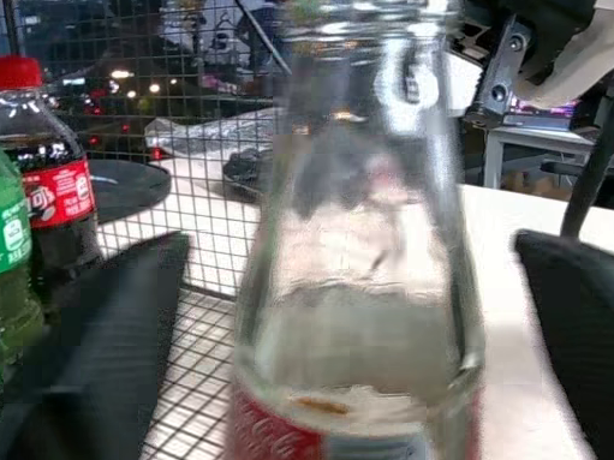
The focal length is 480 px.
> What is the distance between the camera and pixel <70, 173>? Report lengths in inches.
It's roughly 11in from the lens.
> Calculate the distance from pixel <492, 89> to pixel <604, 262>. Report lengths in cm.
I get 10cm.
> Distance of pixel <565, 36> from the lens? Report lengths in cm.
About 16cm from the camera.
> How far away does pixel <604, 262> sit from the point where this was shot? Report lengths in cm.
I'd say 8cm.
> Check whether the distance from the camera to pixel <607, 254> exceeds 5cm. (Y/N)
Y
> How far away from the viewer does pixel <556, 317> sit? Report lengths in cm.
Estimated at 8cm.
